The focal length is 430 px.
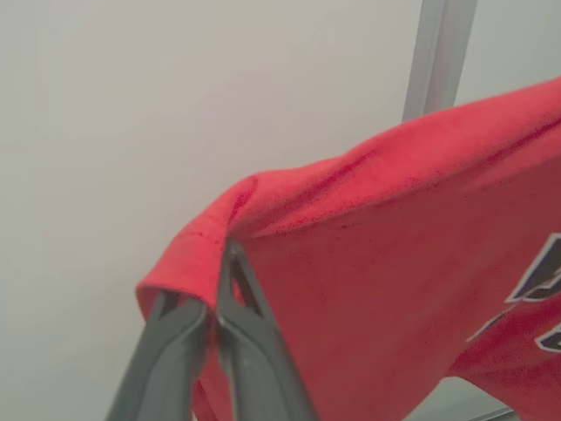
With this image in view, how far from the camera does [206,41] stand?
0.305 m

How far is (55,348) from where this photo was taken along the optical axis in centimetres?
33.2

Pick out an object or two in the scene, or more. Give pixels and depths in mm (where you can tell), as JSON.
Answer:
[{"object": "metal post", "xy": [446, 1], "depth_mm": 401}, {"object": "garment", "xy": [442, 271]}]

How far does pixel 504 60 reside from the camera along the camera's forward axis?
477 millimetres

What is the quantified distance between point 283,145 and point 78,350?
0.252 metres

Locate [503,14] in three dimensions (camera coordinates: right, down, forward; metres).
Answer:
(0.217, -0.192, 0.449)

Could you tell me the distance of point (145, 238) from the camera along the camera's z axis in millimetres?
338

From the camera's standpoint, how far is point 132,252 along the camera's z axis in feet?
1.107

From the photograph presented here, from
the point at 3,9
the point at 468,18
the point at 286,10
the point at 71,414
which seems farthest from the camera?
the point at 468,18

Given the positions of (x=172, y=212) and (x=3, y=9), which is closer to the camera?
(x=3, y=9)

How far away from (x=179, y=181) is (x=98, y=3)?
13.8cm

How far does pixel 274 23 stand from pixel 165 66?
0.091 meters

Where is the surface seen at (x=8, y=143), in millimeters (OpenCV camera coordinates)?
(-180, -45, 259)

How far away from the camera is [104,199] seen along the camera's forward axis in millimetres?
308

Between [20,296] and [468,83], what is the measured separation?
1.518ft

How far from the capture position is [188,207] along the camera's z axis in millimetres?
349

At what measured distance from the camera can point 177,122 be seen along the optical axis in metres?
0.316

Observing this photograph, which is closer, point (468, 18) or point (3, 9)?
point (3, 9)
